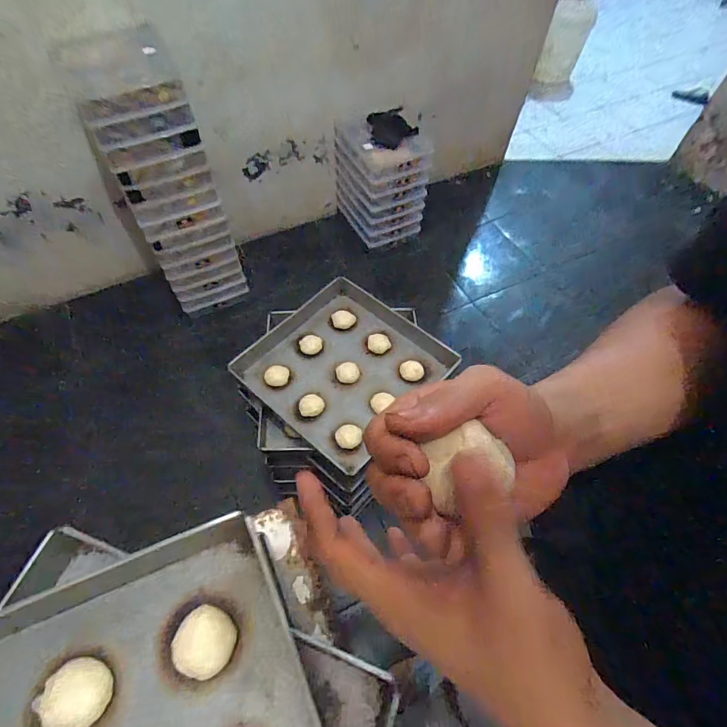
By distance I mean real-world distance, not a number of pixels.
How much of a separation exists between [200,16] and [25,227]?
1.002 m

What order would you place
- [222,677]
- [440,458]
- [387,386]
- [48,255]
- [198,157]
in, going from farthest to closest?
[48,255]
[198,157]
[387,386]
[222,677]
[440,458]

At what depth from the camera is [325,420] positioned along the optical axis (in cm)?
99.3

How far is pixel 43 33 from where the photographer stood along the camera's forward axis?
106.8 centimetres

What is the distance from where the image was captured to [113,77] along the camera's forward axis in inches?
49.48

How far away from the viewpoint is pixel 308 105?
1661 millimetres

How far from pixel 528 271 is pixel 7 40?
76.79 inches

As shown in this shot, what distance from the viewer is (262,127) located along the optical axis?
1.612 metres

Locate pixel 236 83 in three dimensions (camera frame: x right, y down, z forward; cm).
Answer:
(-42.7, -93.8, 138.5)

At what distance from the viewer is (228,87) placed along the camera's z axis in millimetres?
1391

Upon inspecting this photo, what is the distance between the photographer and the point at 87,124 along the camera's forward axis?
1.053 metres

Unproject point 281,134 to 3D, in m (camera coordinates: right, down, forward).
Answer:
(-0.342, -0.946, 1.715)

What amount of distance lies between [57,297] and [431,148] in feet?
5.638

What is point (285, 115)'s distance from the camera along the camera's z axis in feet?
5.403

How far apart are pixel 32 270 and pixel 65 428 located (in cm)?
66.7

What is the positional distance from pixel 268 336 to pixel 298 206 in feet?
4.084

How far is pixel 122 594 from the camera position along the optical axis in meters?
0.416

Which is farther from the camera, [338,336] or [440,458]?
[338,336]

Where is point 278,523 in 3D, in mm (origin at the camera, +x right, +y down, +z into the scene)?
(-121, 226, 583)

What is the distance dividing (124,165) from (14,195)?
62.1cm

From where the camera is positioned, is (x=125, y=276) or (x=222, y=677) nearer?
(x=222, y=677)

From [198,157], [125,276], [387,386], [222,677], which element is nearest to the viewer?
[222,677]

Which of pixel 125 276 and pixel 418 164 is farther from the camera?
pixel 125 276
